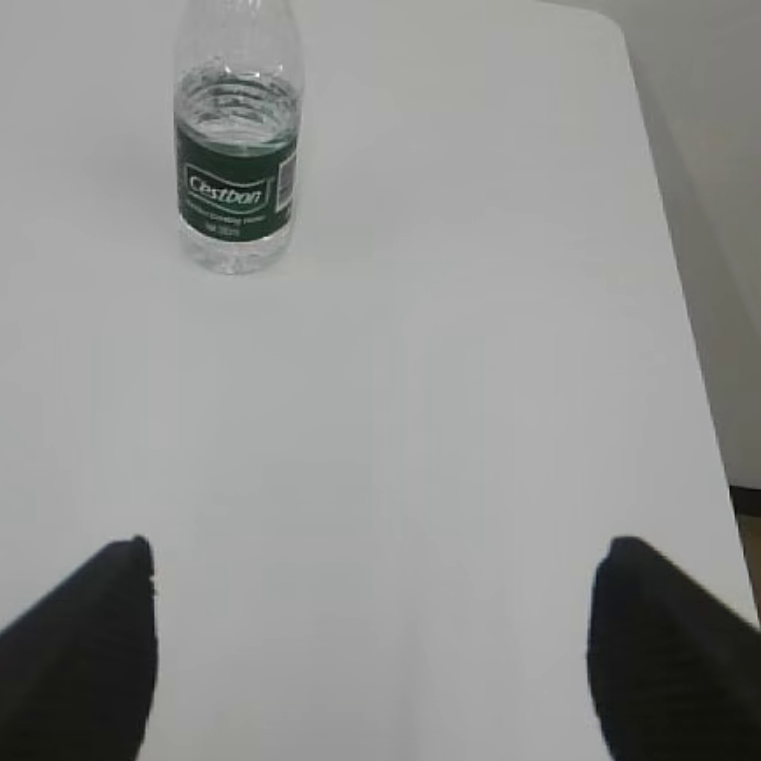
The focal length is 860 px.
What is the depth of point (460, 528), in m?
0.40
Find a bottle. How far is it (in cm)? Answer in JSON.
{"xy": [235, 144], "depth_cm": 39.9}
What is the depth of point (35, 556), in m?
0.35
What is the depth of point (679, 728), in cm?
9.2
